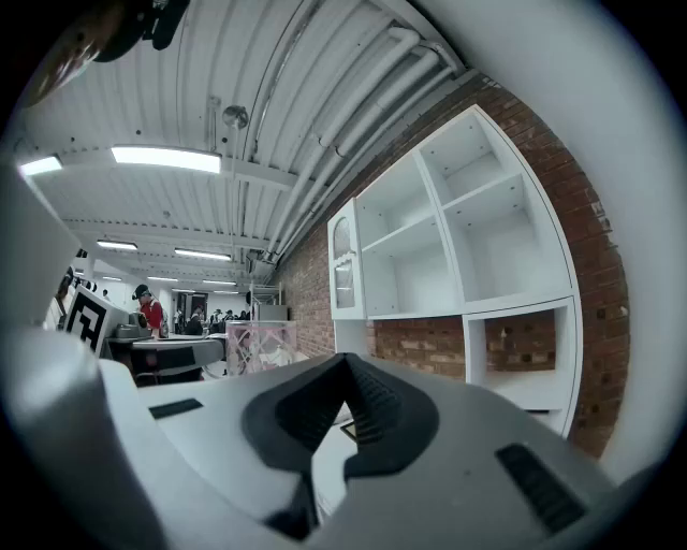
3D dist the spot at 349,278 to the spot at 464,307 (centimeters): 54.9
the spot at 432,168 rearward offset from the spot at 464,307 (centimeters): 16.9
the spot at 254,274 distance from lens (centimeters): 388.5
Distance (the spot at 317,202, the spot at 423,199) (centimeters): 133.6
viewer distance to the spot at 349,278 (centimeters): 83.4
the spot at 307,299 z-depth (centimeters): 219.3
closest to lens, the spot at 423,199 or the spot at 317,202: spot at 423,199
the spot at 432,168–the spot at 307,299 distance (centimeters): 201.9
